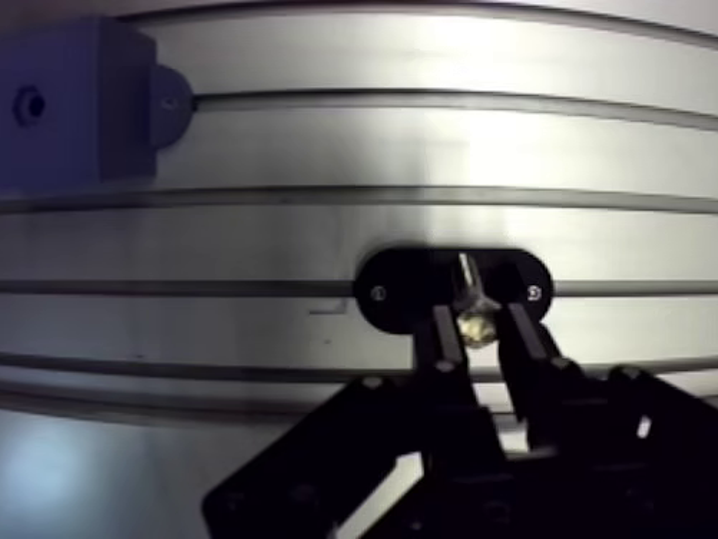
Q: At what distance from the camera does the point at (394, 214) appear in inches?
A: roughly 11.1 inches
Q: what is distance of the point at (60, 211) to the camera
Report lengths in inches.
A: roughly 11.3 inches
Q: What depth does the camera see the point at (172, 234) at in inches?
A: roughly 11.3 inches
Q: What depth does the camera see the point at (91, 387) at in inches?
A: roughly 12.2 inches
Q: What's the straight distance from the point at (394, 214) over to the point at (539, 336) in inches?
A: roughly 5.5 inches
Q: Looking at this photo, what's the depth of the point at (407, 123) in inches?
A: roughly 10.7 inches
